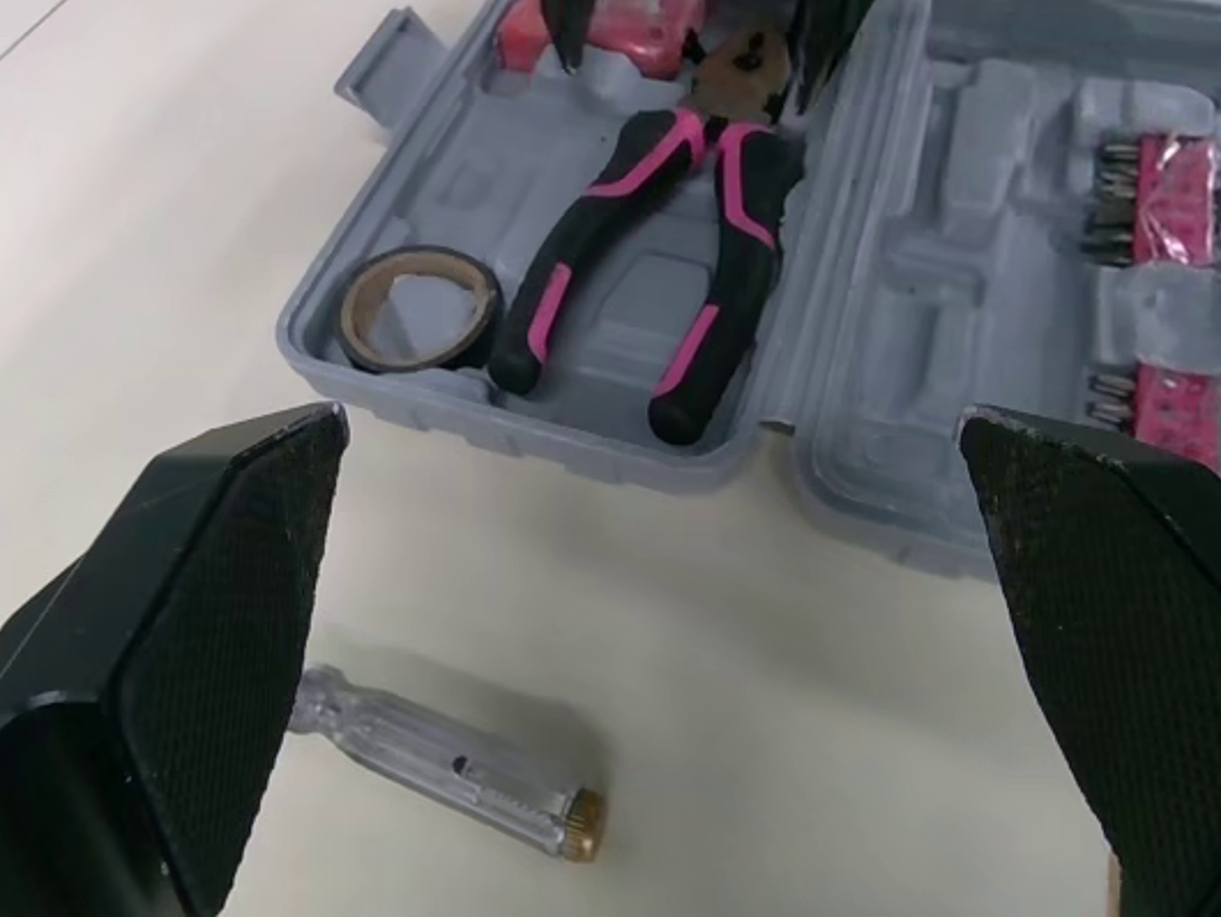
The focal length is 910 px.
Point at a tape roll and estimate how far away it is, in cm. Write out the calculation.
Location: (434, 261)
Edges: (339, 309), (501, 309)
Apparent span = 501 - 339 = 162 px
Physical span ≈ 4.2 cm
Distance = focal length · physical span / apparent span = 910 · 4.2 / 162 = 23.6 cm
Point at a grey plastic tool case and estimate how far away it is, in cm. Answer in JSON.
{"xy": [941, 293], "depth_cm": 23.0}
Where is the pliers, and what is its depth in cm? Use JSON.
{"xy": [740, 81], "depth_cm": 27.1}
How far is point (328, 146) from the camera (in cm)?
29.4
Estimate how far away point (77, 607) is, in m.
0.061
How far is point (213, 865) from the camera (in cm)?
6.7
